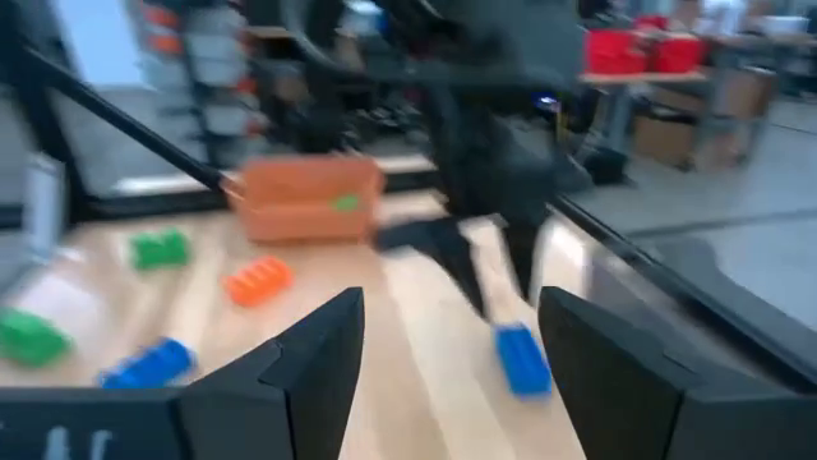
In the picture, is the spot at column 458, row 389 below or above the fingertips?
below

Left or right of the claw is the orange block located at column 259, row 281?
left

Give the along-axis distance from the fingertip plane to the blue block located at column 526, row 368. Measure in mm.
185

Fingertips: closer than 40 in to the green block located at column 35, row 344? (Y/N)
Y

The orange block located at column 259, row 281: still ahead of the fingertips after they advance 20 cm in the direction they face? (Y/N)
Y

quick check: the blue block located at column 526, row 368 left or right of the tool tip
right

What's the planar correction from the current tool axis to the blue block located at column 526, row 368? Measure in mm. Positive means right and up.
84, -169

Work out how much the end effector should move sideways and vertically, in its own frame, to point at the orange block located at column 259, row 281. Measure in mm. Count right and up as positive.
-176, -153

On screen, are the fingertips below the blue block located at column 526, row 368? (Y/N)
N

